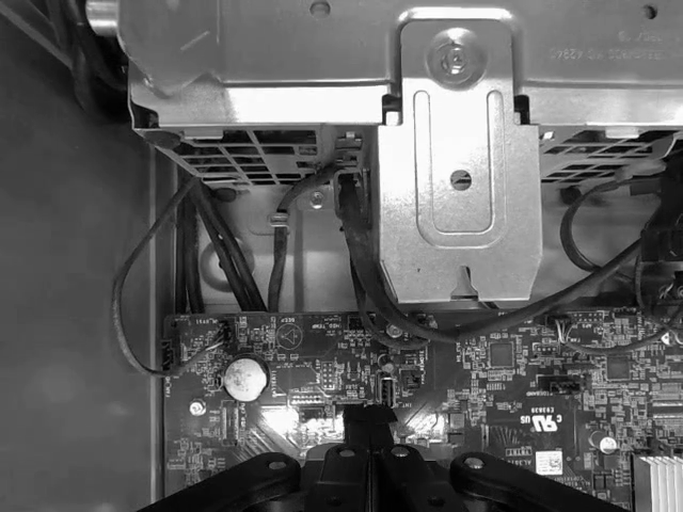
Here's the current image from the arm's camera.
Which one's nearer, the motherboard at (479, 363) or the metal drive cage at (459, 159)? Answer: the metal drive cage
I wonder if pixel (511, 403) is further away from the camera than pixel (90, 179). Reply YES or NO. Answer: YES
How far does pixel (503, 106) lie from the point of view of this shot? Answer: 12.5 cm
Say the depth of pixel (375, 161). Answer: 12.7 cm
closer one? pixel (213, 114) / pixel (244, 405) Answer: pixel (213, 114)
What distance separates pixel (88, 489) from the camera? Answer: 14.2 cm
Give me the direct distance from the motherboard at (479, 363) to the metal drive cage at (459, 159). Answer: 11.7 cm
